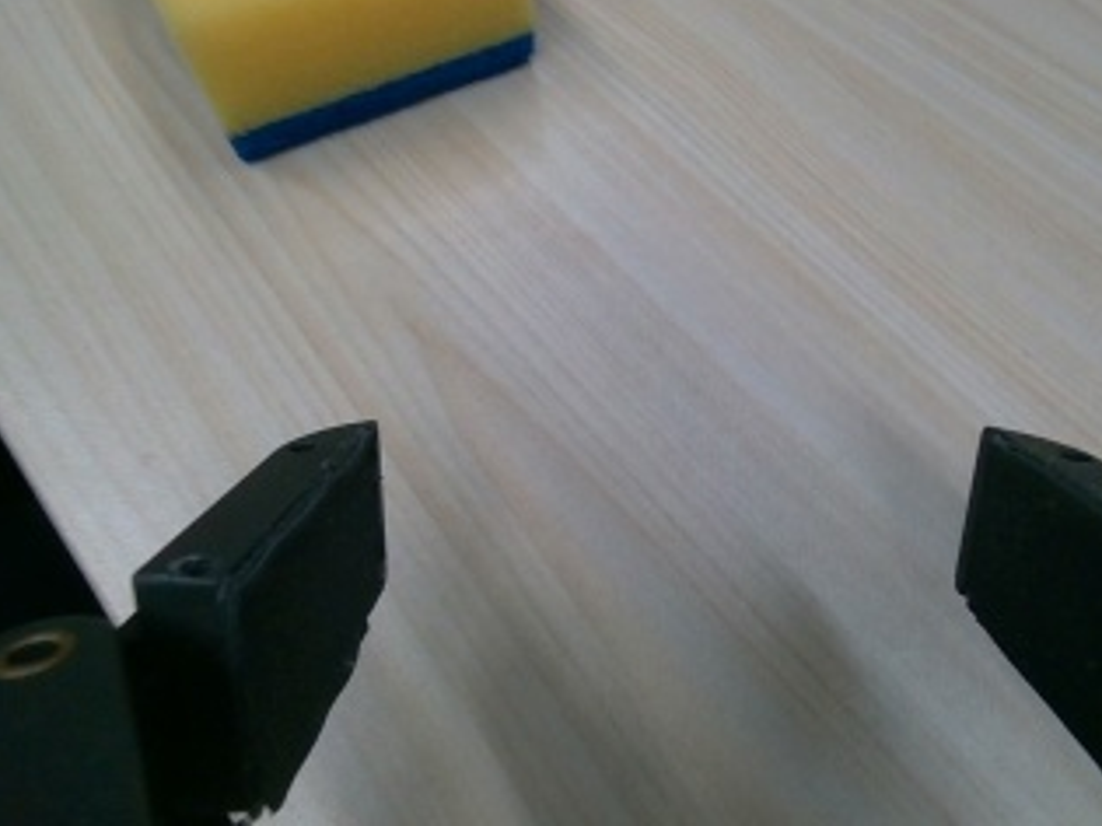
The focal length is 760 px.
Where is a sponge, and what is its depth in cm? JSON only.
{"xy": [313, 57], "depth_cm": 14.2}
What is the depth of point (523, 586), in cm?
12.6
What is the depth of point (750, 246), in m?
0.156
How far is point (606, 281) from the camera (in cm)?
15.1
